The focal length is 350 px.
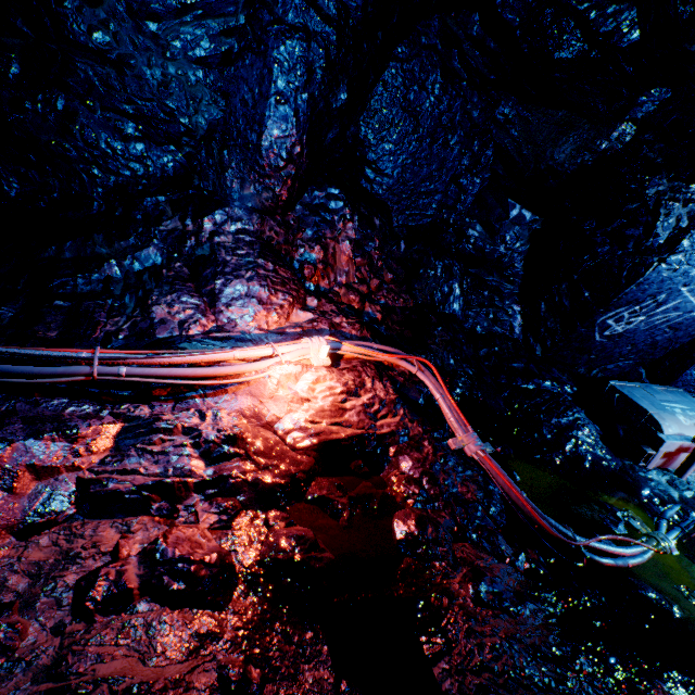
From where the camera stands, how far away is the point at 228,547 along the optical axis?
6.81ft

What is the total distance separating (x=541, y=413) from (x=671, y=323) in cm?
245

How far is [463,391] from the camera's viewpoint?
4613 mm

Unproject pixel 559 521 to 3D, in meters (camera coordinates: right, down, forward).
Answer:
(1.97, 1.62, 3.23)

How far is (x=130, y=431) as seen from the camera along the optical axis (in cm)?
252

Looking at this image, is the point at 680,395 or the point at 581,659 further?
the point at 680,395

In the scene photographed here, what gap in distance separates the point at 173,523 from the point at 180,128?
151 inches

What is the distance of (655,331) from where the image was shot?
205 inches

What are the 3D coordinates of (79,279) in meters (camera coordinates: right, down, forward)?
(-2.70, -0.68, 3.50)

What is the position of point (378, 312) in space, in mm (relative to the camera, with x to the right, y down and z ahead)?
(411, -468, 4609)

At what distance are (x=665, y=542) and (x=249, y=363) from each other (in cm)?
428

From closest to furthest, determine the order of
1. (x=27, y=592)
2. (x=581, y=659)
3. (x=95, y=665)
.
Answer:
(x=95, y=665) < (x=27, y=592) < (x=581, y=659)

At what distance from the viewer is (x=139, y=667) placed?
141 cm

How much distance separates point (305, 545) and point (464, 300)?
168 inches

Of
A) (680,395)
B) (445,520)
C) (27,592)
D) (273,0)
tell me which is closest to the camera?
(27,592)

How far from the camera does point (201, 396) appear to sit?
2877mm

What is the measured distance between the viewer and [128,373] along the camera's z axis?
2611 millimetres

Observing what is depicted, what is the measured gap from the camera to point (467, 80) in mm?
3768

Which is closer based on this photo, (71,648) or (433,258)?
(71,648)

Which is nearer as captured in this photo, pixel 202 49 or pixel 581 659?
pixel 581 659

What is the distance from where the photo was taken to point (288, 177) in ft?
13.5

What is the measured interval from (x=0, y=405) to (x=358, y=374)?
2710 millimetres

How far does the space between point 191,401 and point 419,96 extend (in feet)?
13.2
